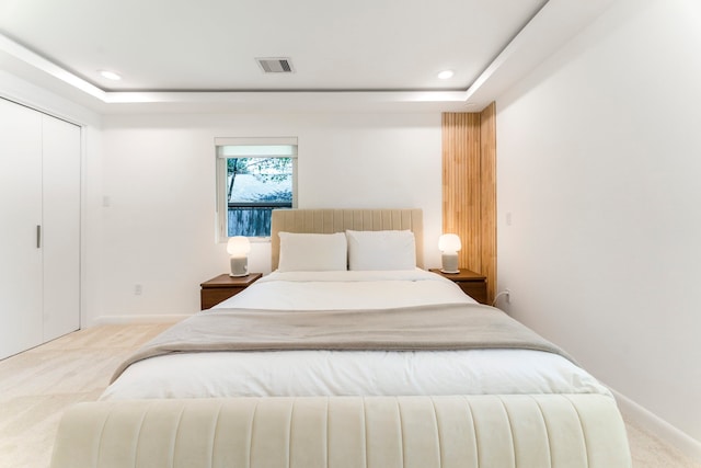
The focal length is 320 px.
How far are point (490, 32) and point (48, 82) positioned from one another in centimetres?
362

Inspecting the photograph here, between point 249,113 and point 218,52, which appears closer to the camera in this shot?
point 218,52

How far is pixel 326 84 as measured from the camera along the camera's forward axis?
306cm

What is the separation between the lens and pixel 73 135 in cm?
320

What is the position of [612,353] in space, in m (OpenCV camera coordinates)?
(1.55, 0.71, 1.87)

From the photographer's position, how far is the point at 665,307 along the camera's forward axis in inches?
62.0

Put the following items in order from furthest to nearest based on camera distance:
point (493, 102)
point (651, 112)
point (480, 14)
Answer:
point (493, 102) → point (480, 14) → point (651, 112)

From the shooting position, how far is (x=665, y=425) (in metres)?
1.56

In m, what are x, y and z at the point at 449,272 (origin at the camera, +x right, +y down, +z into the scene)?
(1.01, 0.39, 3.21)

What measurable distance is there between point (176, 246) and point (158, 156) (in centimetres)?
101

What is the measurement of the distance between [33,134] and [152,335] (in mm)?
2109

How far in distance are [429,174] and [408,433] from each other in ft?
9.45

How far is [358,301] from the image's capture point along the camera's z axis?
196 cm

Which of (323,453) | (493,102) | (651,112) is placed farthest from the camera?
(493,102)

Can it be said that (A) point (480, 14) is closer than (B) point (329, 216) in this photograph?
Yes

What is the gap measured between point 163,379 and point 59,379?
183 centimetres

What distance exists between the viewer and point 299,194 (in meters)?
3.51

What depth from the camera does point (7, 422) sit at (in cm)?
174

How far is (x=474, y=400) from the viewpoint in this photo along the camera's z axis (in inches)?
43.2

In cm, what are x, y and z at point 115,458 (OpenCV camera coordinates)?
(-77, 74, 103)

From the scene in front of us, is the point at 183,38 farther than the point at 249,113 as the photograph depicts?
No

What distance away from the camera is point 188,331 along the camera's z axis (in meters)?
1.41

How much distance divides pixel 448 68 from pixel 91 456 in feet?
10.7
